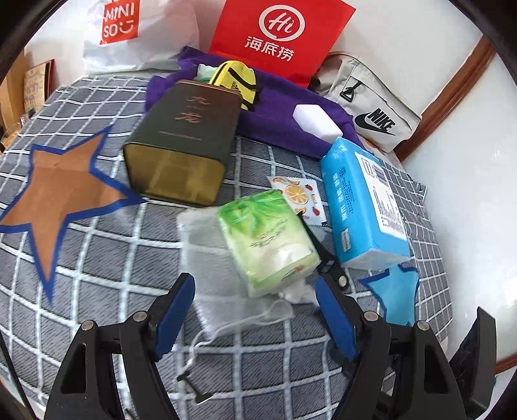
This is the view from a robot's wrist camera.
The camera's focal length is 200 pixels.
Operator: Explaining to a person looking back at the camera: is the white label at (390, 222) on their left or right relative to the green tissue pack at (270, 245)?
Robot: Left
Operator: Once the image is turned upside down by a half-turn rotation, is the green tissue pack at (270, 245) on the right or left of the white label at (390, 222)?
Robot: Right
